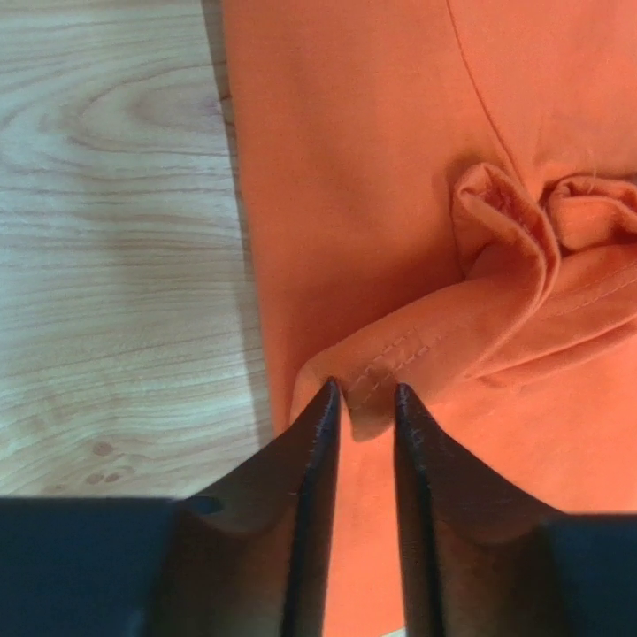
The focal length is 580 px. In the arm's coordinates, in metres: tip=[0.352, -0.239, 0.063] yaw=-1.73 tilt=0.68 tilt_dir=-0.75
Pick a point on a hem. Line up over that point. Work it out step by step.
Hem: at (593, 253)
Going straight down, the gripper lands at: (351, 382)
Offset right in the picture: about 0.101 m
Offset up in the picture: about 0.025 m
Picture right, in the arm's axes = (cos(yaw), sin(yaw)) = (cos(-1.73), sin(-1.73)) = (-0.159, -0.987)
Picture up, in the arm's axes = (-sin(yaw), cos(yaw)) = (0.987, -0.159)
Move = offset right * picture right + offset up * picture up = 0.101 * (-0.159, -0.987) + 0.025 * (0.987, -0.159) = (0.009, -0.104) m
Target = tip + move = (0.352, -0.239) + (0.009, -0.104) = (0.361, -0.343) m
Length of the move = sqrt(0.009^2 + (-0.104)^2) = 0.104 m
Lined up before moving (within 0.02 m)? 0.104 >= 0.02, so no
